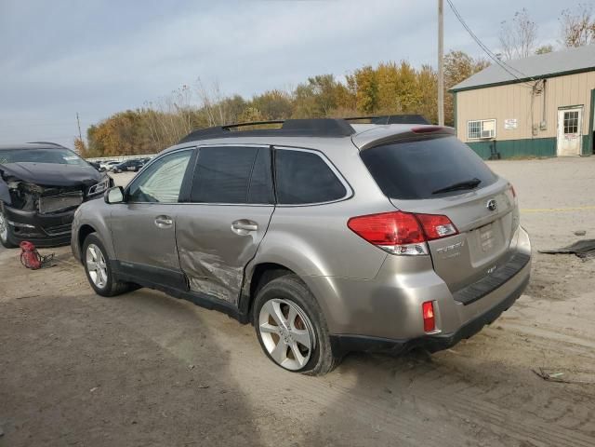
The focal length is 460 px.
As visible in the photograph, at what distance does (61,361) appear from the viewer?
3.86 metres

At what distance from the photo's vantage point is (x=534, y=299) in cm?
443

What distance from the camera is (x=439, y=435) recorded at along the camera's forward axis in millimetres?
2650

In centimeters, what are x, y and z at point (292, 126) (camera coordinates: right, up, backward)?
(-4, 74, -354)

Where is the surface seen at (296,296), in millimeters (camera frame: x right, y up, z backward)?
(-10, -499, -3174)

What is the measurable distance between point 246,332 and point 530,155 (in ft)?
72.8

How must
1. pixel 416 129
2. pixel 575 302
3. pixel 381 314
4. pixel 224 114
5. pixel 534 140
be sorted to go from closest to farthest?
1. pixel 381 314
2. pixel 416 129
3. pixel 575 302
4. pixel 534 140
5. pixel 224 114

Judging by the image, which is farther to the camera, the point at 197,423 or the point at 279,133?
the point at 279,133

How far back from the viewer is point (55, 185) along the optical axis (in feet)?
25.3

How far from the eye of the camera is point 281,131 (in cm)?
357

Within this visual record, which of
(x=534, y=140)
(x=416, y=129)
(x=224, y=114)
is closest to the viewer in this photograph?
(x=416, y=129)

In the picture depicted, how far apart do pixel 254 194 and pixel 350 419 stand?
5.64 ft

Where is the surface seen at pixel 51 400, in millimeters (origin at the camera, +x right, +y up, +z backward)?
(-1735, -1250, -3277)

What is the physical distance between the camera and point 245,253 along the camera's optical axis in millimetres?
3494

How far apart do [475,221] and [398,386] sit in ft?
4.05

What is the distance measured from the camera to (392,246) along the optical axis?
273 centimetres

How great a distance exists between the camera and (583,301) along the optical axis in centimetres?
428

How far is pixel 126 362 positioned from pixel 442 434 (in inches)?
97.7

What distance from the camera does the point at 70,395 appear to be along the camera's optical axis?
3336mm

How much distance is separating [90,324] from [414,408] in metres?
3.29

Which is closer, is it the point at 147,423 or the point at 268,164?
the point at 147,423

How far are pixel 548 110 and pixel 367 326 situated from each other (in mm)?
22623

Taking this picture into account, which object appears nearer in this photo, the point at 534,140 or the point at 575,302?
the point at 575,302
